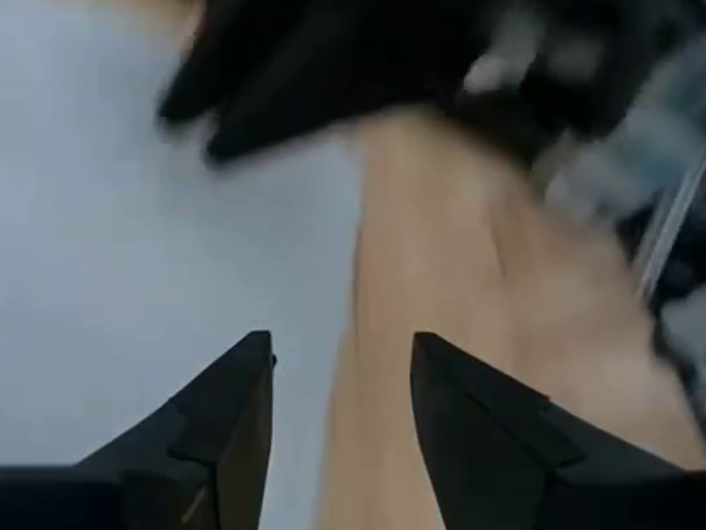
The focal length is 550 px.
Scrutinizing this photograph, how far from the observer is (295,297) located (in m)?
0.315

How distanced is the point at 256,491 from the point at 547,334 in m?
0.392

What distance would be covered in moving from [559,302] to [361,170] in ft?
0.665

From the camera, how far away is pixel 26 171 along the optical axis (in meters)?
0.261

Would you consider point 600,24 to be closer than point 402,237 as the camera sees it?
Yes

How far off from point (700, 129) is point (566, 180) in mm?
114

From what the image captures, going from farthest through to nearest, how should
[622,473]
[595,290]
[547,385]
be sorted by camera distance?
[595,290] > [547,385] > [622,473]

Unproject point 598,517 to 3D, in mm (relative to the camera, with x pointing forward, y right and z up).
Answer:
(54, 23, -24)

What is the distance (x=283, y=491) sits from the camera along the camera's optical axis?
246 millimetres

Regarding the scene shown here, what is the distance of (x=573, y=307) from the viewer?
1.581 feet

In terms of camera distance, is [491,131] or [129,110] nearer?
[129,110]

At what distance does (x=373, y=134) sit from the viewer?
0.462 metres

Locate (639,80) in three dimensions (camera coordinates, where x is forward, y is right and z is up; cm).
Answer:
(15.5, 7.7, 5.0)

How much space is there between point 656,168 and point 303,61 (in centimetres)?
47.6

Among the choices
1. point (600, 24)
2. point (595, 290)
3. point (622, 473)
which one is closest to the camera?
point (622, 473)

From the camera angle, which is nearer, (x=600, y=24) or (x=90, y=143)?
(x=600, y=24)

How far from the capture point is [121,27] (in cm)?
36.2

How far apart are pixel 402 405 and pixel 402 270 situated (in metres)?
0.102

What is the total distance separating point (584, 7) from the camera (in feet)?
0.492

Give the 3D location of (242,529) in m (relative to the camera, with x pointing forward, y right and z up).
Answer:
(0.073, -0.015, -0.036)

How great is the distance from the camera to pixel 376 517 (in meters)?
0.265

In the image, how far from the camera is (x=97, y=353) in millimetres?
232

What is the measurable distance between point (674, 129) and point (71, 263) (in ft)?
1.655
